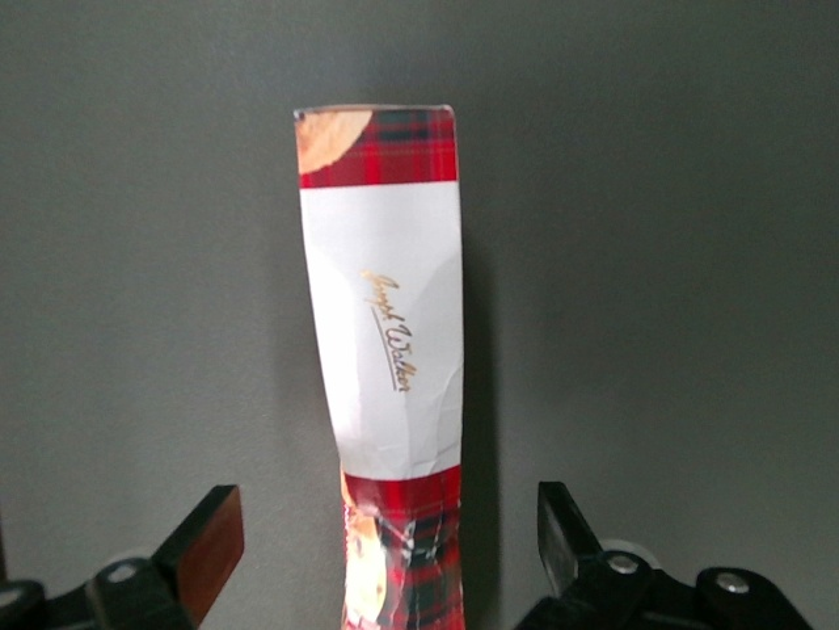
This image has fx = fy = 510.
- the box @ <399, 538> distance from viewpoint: 5in
